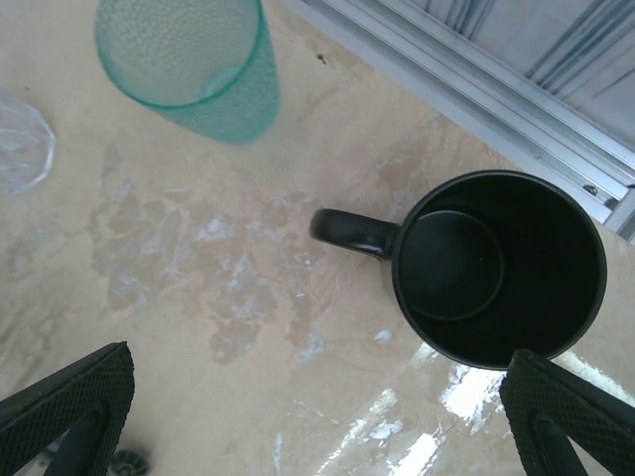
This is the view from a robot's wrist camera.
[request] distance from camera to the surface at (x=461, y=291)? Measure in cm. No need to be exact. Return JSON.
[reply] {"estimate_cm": 25}
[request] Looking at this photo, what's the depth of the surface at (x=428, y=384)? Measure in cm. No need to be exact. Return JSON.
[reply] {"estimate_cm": 25}
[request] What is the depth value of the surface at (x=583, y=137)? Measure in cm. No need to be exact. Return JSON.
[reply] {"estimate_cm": 28}
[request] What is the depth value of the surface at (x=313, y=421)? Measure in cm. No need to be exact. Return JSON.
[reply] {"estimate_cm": 25}
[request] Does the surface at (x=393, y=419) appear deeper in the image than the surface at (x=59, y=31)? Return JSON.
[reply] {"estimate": false}
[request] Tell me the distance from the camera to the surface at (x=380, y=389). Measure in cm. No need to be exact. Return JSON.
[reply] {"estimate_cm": 25}
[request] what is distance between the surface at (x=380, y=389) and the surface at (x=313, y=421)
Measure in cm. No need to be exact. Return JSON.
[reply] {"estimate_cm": 5}
